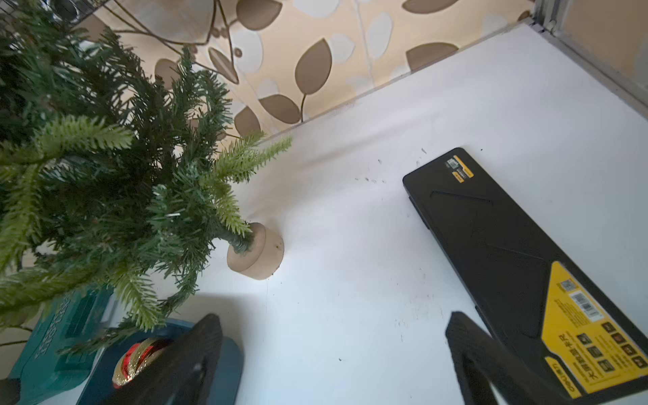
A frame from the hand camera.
Input: What distance separates the spot at (492, 42) from the spot at (66, 208)? (in centimetres) Leave out the unit.
Output: 62.3
Input: What's the depth of the spot at (442, 260) in this frame? (in centimetres) Leave out the unit.
Output: 26.9
Input: From this vantage point, how far off is the spot at (585, 42)? (in centimetres) Leave out the unit.
Output: 30.7
Input: Guess how far the spot at (376, 284) is from the lens. (in centimetres) Leave out the unit.
Output: 29.0
Input: Estimate the camera's range to the spot at (207, 187). (in centimetres) Leave out the unit.
Output: 21.4
Input: Could you work out the distance between the spot at (442, 260) and the spot at (207, 187)? (in centimetres) Leave out the unit.
Output: 26.8
Input: Depth reading at the spot at (153, 26)? (in centimetres) Leave out the unit.
Output: 39.8
Input: From where the camera sits, does the spot at (66, 208) lie nearer than the spot at (492, 42)? Yes or no?
Output: Yes
